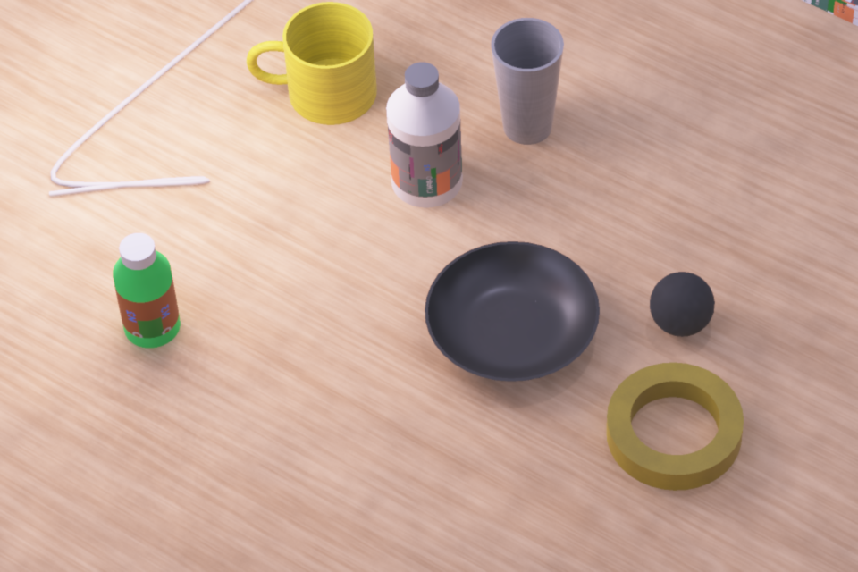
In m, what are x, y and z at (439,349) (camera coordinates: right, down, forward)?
(0.009, 0.055, 2.273)

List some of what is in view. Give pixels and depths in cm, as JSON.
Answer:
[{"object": "mug", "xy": [324, 63], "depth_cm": 251.5}]

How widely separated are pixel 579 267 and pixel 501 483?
0.722 ft

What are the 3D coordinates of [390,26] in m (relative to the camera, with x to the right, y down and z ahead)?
(-0.038, -0.251, 2.547)

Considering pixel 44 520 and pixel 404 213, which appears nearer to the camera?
pixel 44 520

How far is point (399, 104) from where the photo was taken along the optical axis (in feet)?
7.649

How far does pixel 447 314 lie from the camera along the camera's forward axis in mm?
2317

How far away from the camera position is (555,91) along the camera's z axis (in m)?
2.405

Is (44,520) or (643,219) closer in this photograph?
(44,520)

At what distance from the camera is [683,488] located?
2.211 m

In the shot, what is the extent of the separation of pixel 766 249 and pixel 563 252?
0.598ft

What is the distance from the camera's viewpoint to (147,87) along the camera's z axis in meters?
2.505

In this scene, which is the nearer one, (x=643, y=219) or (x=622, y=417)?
(x=622, y=417)

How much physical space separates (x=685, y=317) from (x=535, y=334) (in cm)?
13.5

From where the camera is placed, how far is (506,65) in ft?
7.741

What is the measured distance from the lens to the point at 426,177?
2373 mm

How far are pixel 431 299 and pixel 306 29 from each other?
325 mm

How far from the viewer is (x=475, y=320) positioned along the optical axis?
7.620ft
